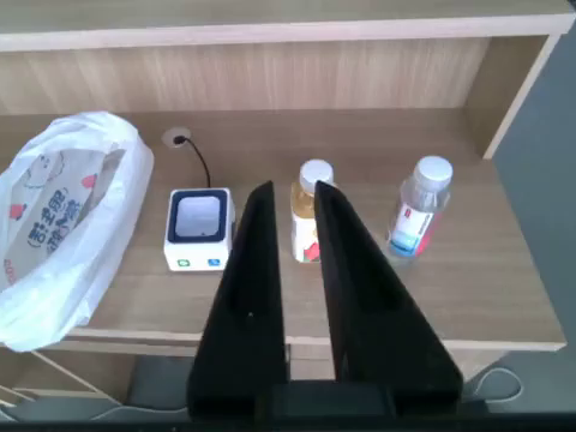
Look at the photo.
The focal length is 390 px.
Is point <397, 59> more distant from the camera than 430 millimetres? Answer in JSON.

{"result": true}

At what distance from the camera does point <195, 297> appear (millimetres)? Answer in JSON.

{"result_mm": 557}

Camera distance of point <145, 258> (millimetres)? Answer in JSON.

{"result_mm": 588}

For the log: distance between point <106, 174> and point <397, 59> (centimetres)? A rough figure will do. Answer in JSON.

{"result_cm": 54}

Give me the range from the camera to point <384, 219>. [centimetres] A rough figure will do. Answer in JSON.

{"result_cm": 66}

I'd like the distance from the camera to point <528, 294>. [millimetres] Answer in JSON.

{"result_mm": 594}

